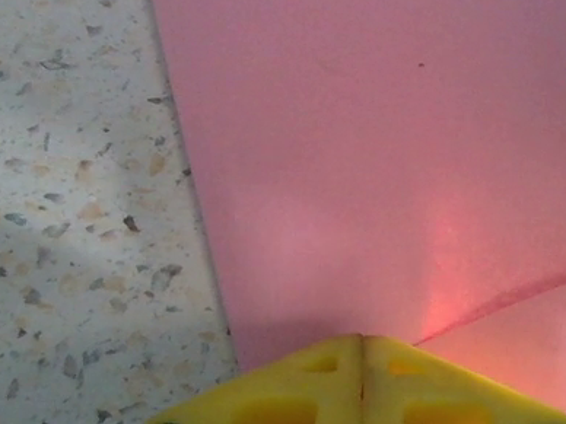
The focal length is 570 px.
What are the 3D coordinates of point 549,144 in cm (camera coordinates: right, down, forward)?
(5.7, -1.4, 11.6)

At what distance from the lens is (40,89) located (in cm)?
11.7

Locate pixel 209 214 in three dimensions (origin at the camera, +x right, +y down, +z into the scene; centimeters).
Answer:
(-1.4, 0.0, 11.1)

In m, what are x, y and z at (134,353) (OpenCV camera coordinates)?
(-0.025, 0.024, 0.104)

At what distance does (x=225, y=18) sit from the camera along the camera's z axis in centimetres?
12.2

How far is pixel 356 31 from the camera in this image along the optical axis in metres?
0.12

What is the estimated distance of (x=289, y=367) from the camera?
0.268 feet

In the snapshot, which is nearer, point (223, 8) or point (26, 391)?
point (26, 391)

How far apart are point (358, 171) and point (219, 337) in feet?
0.13

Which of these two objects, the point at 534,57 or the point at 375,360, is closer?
the point at 375,360

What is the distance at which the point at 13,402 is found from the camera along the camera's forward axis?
0.10 meters

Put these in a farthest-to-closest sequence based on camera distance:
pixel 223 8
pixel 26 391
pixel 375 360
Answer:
1. pixel 223 8
2. pixel 26 391
3. pixel 375 360

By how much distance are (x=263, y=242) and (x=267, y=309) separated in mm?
12

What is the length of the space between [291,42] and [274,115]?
18 mm

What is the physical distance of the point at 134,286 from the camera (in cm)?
10.7

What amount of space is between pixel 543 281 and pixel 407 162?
36 millimetres

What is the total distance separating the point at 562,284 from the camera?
0.353 feet

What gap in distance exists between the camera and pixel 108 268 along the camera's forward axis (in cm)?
10.8

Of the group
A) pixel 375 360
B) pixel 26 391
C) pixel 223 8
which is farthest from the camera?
pixel 223 8

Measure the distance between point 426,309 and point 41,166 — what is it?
0.08 meters

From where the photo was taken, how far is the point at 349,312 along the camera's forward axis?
0.10m

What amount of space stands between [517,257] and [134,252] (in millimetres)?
73
